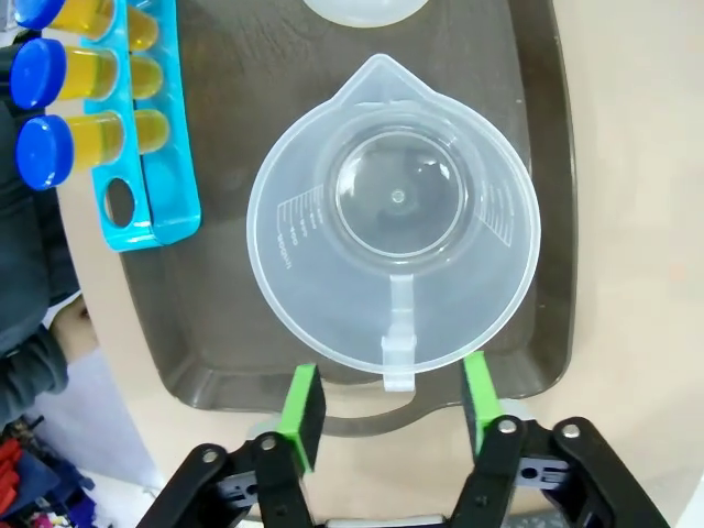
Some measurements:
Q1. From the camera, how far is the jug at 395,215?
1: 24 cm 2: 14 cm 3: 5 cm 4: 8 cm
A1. 1: 24 cm

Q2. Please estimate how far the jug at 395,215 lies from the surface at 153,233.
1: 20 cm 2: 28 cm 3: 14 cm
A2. 3: 14 cm

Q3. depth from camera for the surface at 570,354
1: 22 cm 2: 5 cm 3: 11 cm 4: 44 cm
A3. 1: 22 cm

